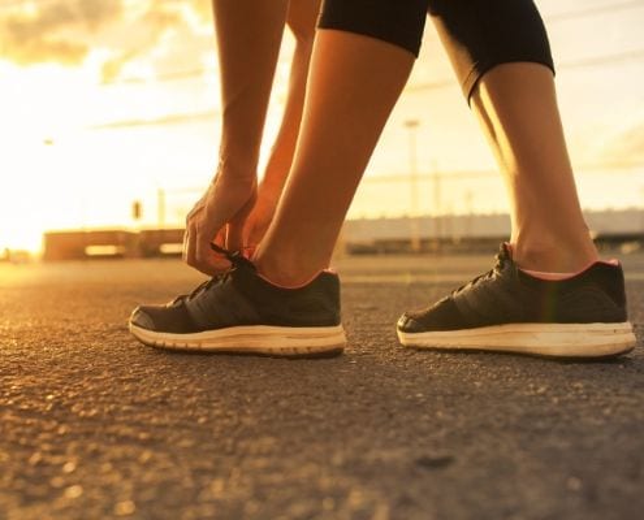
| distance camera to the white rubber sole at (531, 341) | 1.3 metres. |
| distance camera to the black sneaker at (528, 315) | 1.3 metres. |
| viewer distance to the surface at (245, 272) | 1.3 metres. |
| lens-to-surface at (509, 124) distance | 1.3 metres. |
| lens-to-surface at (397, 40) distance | 1.2 metres. |
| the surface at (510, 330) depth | 1.3 metres. |
